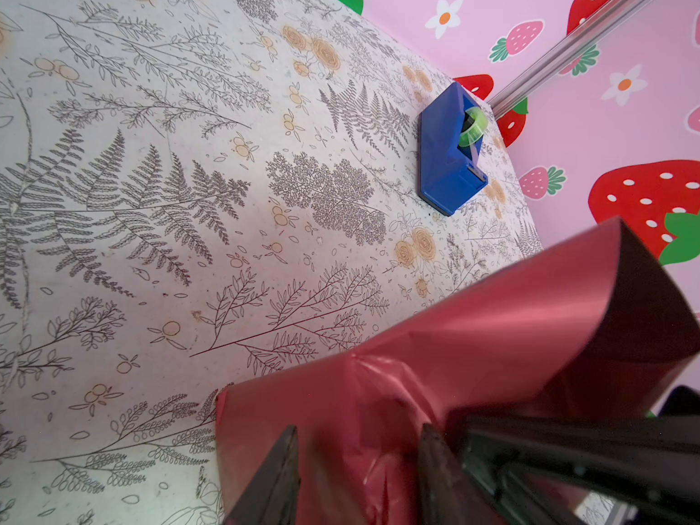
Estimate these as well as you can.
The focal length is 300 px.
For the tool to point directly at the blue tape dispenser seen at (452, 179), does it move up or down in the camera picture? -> up
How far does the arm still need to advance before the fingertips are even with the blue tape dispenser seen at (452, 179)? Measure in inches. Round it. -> 12 in
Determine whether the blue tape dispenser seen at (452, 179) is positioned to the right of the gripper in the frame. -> yes
